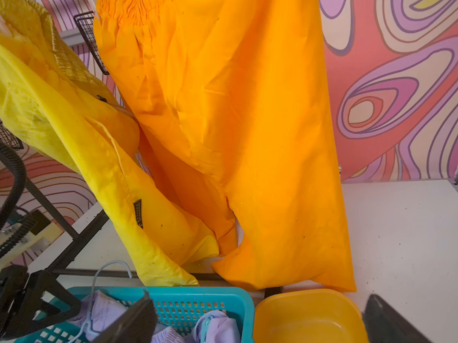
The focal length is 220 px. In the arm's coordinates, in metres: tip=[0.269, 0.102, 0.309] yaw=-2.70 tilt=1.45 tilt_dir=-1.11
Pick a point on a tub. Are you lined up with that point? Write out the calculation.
Tub: pixel (310, 332)
Going straight down, the gripper lands: below the picture
Offset right in the picture ≈ 0.034 m
Offset up in the picture ≈ 0.117 m
Picture right, in the arm's axes = (cos(yaw), sin(yaw)) = (cos(-2.70), sin(-2.70)) = (-0.904, -0.427)
Picture up, in the arm's axes = (-sin(yaw), cos(yaw)) = (0.427, -0.904)
Move = offset right × picture right + offset up × picture up = 0.034 × (-0.904, -0.427) + 0.117 × (0.427, -0.904) = (0.019, -0.120) m
New position = tip + move = (0.269, 0.102) + (0.019, -0.120) = (0.288, -0.018) m
Distance to move = √(0.019² + (-0.120)²) = 0.121 m
Lined up (within 0.02 m)? 0.121 ≥ 0.02, so no
